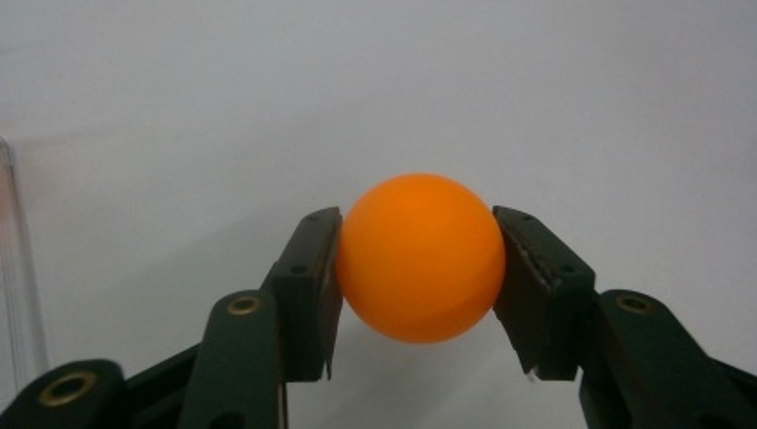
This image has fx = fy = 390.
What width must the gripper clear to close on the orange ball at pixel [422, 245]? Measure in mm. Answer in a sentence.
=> The orange ball at pixel [422, 245] is approximately 36 millimeters in width.
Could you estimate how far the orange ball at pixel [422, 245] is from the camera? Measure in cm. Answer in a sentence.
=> Looking through the camera, the orange ball at pixel [422, 245] is about 7.6 centimeters away.
